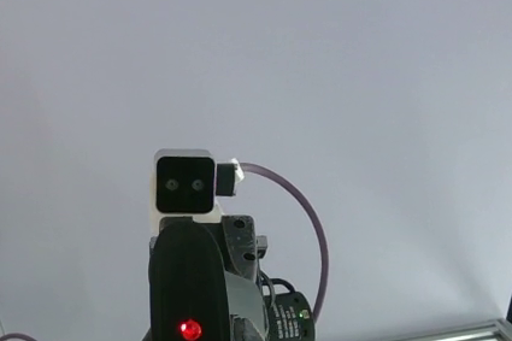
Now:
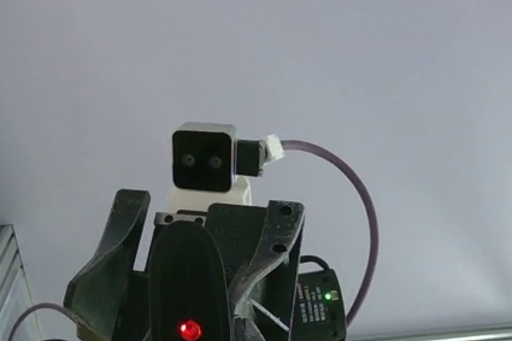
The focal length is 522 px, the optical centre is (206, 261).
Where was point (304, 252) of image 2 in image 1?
[271, 273]
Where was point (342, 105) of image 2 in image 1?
[296, 122]
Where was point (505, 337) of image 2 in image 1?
[477, 338]
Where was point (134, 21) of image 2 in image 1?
[88, 52]
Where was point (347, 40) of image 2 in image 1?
[296, 60]
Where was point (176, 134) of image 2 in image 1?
moved
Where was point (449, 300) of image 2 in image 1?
[417, 305]
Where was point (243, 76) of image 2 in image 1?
[198, 100]
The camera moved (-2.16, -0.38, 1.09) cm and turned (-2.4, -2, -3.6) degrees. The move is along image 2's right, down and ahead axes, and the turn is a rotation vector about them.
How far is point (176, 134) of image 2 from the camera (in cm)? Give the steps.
In image 1: it moved, so can't triangulate
Depth by eye: about 34.4 cm
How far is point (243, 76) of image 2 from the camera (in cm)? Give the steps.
In image 1: (198, 100)
Lens distortion: small
Corrected for the turn = (198, 100) rotated by (2.4, 2, 3.6) degrees = (227, 76)
Parallax in x = 227 - 243 = -16 px
Pixels from centre = 227 - 206 = 21 px
Depth = (focal length * move right - pixels from centre * move ahead) / parallax = (522 * (-2.16) - 21 * 1.09) / (-16) = (-1127.52 - 22.89) / (-16) = -1150.41 / (-16) = 71.9 cm
